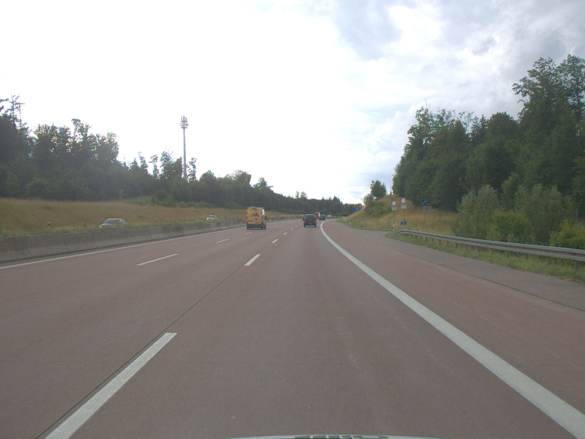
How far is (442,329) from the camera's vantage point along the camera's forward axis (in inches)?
325

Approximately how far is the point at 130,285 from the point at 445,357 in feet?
28.8

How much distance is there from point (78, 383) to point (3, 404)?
0.72 m

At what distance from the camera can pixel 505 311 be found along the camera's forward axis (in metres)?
10.0

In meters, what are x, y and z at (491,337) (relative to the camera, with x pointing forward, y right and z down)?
(7.79, 2.65, 1.50)

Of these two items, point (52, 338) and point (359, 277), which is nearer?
point (52, 338)

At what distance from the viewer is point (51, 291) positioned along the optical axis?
12.4 metres

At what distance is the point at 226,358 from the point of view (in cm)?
654

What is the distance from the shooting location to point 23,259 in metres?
21.3

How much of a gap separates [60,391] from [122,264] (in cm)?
1474

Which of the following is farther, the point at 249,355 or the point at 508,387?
the point at 249,355

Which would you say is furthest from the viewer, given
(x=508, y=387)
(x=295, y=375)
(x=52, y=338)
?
(x=52, y=338)

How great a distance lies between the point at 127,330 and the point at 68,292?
4.89m

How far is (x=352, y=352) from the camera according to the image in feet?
22.3

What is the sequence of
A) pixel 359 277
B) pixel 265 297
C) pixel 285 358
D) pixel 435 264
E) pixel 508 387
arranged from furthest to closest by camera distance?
pixel 435 264 > pixel 359 277 > pixel 265 297 > pixel 285 358 > pixel 508 387

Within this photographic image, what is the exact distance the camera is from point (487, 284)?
14330 mm

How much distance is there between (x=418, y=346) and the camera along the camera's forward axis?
7.16m

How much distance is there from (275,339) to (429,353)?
194cm

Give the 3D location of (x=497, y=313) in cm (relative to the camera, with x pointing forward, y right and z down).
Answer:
(980, 343, 150)

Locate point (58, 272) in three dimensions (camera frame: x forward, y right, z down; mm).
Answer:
(16736, -6549, 1417)

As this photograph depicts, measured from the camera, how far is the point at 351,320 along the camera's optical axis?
9.06 metres

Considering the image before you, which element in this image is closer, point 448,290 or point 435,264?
point 448,290

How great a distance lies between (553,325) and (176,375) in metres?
5.77
